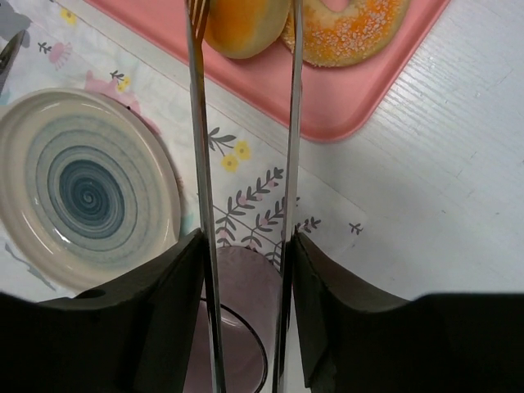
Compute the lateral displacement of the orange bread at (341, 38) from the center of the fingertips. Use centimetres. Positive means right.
+5.1
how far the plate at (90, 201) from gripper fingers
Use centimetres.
20.3
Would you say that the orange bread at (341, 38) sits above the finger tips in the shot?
yes
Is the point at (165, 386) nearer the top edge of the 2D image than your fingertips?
no
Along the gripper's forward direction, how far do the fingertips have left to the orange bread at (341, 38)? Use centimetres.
10.6
